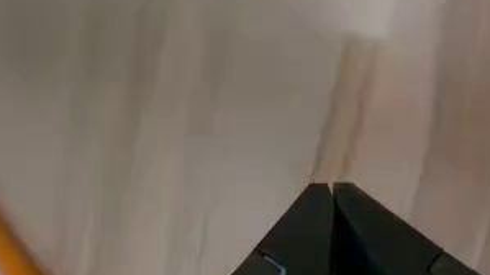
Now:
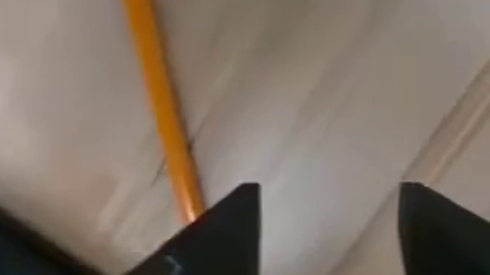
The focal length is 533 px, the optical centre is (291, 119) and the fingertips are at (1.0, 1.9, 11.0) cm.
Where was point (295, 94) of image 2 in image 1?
[157, 236]
